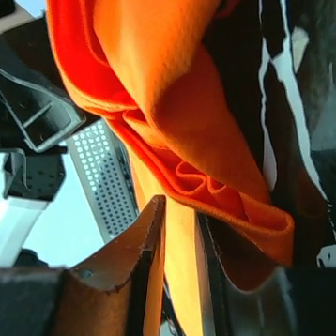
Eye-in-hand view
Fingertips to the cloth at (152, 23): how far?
approximately 8.3 cm
